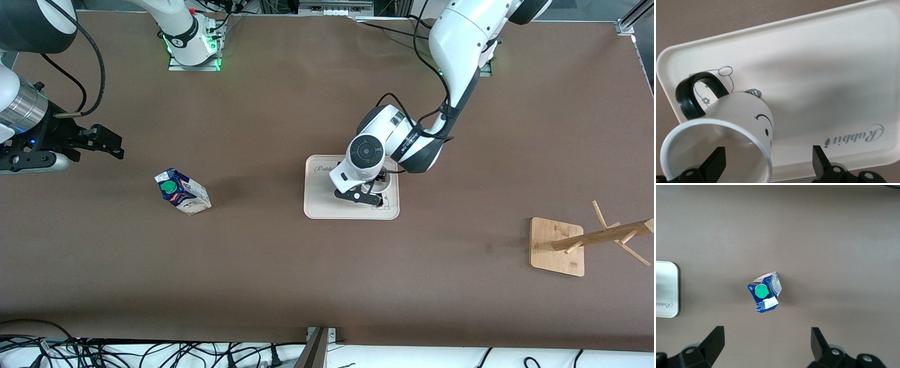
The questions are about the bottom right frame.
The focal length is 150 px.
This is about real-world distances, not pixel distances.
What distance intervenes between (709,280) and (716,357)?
0.479m

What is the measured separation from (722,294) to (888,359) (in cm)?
69.0

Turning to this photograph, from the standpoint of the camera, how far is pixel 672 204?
1.741 feet

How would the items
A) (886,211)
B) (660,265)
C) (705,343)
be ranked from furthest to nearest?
1. (660,265)
2. (886,211)
3. (705,343)

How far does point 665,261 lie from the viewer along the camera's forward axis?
55.2 cm

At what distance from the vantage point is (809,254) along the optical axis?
533mm

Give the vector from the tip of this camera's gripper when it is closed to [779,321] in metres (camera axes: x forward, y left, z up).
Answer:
(0.404, -0.011, -0.112)

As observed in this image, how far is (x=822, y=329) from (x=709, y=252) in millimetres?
518

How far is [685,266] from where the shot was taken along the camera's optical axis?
1.825 ft

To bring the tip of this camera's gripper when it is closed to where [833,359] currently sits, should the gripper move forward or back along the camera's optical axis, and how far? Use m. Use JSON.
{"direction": "back", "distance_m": 0.066}

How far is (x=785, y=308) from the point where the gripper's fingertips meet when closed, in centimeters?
40.2

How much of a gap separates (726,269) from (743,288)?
9.4 cm

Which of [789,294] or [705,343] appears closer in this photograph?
[705,343]

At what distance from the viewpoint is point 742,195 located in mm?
517

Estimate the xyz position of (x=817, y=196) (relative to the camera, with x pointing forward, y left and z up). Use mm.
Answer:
(508, -135, 280)

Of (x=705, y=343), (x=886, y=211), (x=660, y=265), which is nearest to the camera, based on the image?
(x=705, y=343)

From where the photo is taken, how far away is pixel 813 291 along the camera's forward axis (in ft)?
1.798

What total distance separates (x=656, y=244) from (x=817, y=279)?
61.8 cm

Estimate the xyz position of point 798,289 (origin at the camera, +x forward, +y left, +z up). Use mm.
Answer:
(550, -72, -47)

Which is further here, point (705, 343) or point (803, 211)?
point (803, 211)

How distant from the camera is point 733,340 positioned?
23.03 inches

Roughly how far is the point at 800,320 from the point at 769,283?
0.262 m

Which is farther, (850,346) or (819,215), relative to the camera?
(850,346)

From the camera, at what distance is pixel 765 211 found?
521 millimetres

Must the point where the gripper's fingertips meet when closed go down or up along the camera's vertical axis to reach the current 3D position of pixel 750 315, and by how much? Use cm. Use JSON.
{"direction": "down", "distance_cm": 8.9}

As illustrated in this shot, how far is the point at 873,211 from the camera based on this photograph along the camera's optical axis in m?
0.507

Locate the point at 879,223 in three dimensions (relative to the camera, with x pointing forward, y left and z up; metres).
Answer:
(0.511, -0.352, 0.187)
